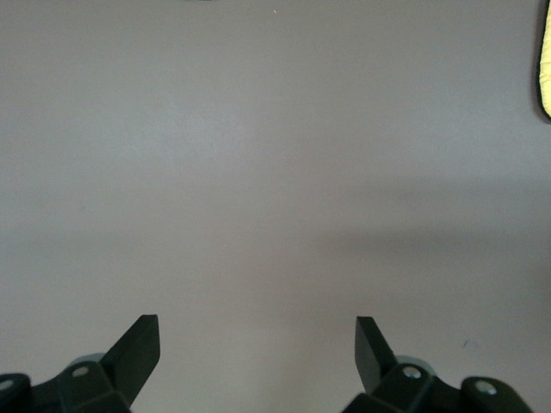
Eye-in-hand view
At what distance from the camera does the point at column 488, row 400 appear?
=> 3.6 inches
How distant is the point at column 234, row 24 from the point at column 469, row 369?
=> 29.7 inches
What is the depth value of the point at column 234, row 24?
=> 21.8 inches
